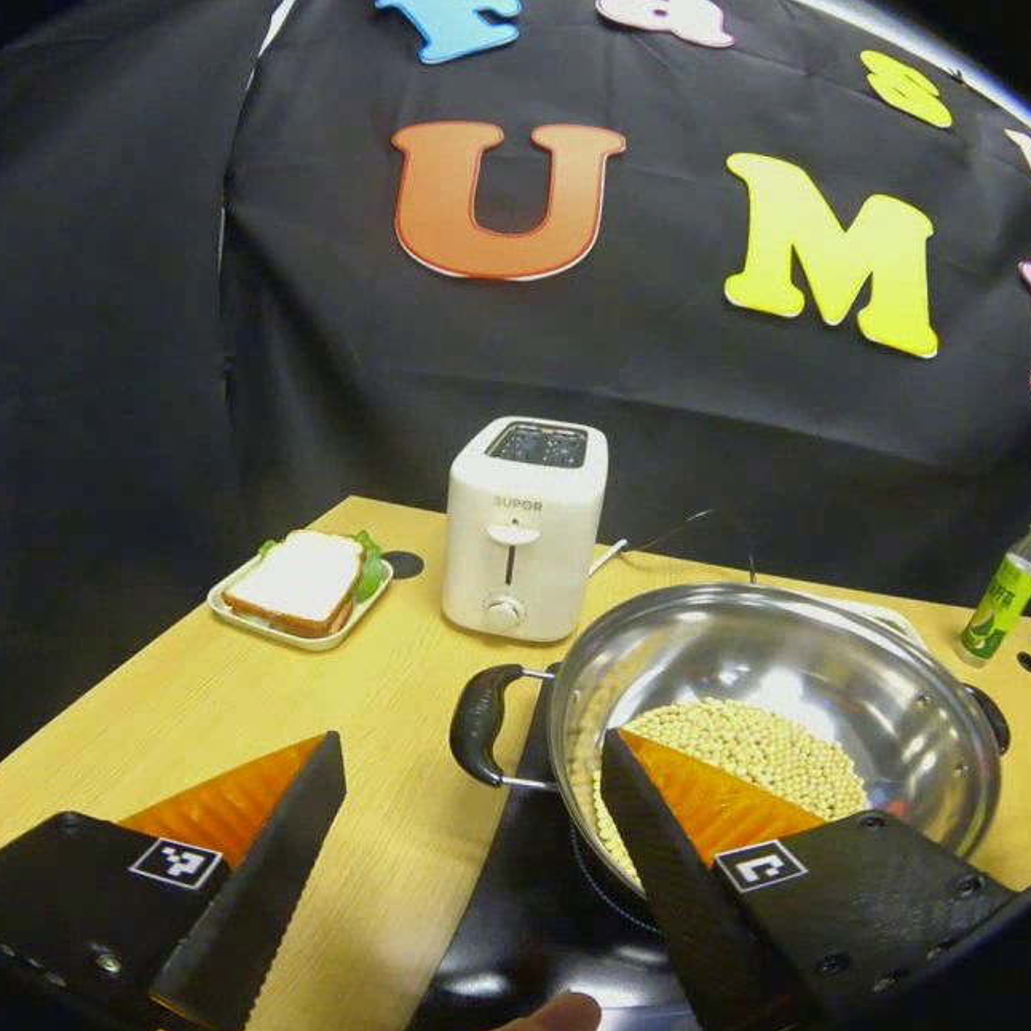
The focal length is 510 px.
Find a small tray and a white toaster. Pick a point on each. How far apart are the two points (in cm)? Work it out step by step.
Small tray: pixel (240, 620), depth: about 37.5 cm
White toaster: pixel (530, 463), depth: about 39.0 cm
Difference across the image: about 27.4 cm
Depth difference = 39.0 - 37.5 = 1.5 cm
Distance = sqrt(difference across the image^2 + depth difference^2) = sqrt(27.4^2 + 1.5^2) = 27.4 cm
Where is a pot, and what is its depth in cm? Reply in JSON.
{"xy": [765, 647], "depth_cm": 29.2}
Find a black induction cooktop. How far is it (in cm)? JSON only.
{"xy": [530, 910], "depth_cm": 16.9}
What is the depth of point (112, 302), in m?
0.46
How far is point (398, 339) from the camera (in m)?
0.64
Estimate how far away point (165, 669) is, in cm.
32.1
